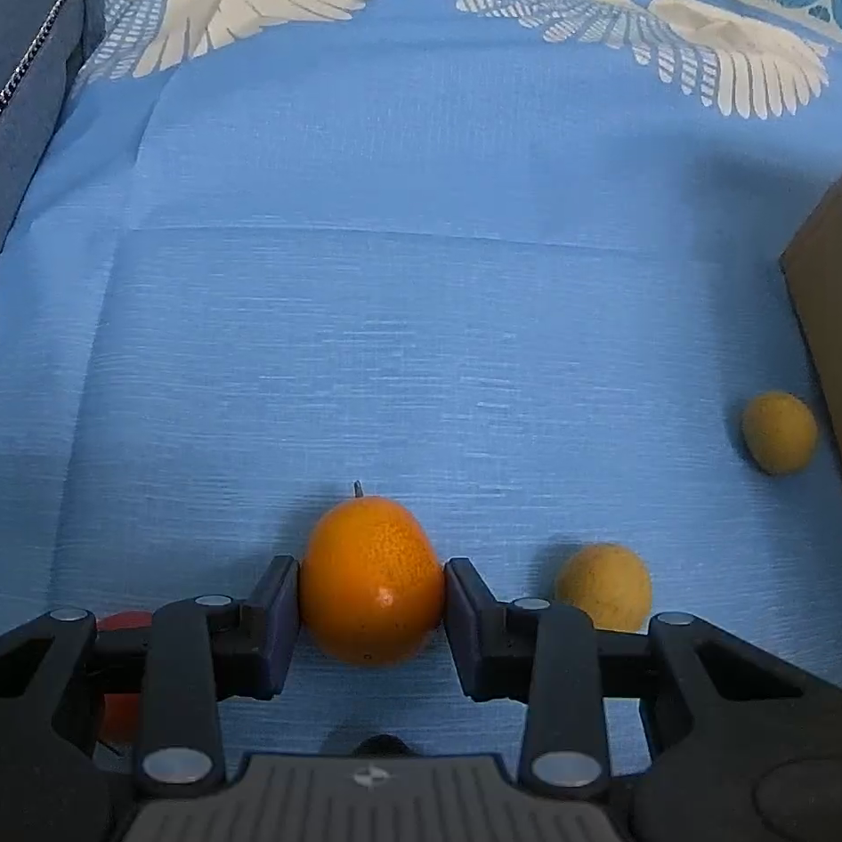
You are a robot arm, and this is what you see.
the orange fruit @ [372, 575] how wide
34mm
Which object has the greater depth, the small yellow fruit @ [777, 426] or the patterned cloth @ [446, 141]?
The patterned cloth
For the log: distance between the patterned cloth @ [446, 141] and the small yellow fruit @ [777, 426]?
169mm
